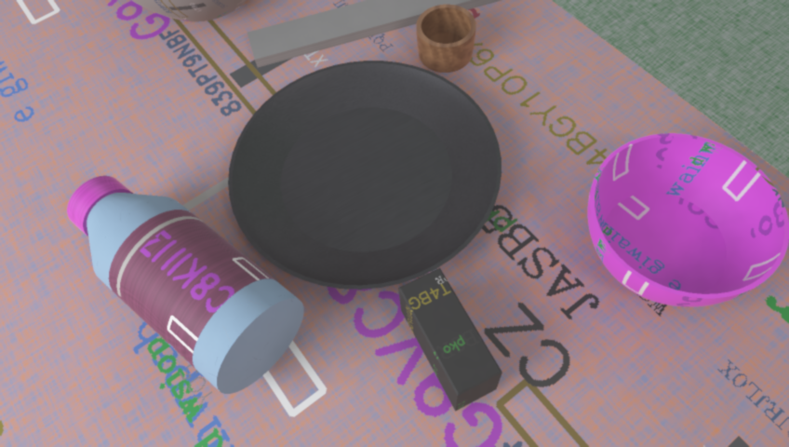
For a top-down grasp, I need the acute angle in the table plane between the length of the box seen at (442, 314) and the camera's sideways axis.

63 deg

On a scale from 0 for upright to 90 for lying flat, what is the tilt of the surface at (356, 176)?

90 deg

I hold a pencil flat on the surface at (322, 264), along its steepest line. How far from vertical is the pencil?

64 deg

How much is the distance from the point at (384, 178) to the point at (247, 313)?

0.119 m

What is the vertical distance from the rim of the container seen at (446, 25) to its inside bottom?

0.019 m

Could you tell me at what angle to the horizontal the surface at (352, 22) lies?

0 deg

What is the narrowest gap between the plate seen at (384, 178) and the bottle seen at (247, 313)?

0.009 m

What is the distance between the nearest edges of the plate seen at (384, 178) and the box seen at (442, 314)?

0.006 m

